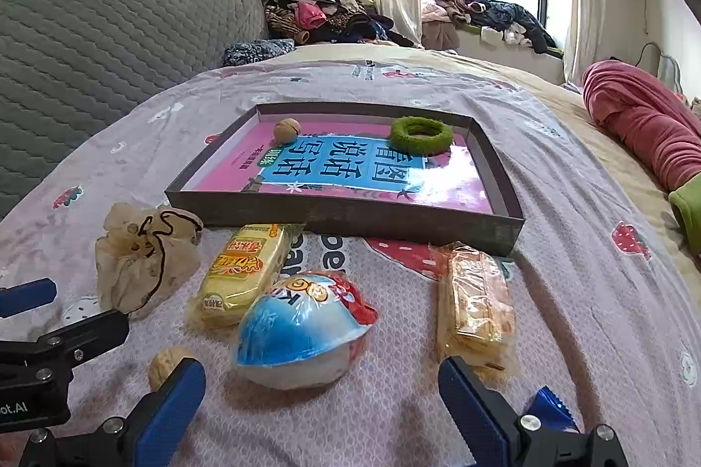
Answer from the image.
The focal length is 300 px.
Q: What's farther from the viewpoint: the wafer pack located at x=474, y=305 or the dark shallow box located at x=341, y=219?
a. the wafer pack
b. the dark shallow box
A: b.
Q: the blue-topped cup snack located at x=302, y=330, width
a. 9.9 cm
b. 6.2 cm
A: b.
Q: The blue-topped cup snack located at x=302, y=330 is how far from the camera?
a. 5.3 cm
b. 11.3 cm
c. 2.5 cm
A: b.
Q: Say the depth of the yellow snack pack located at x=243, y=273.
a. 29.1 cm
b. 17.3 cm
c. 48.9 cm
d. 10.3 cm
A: b.
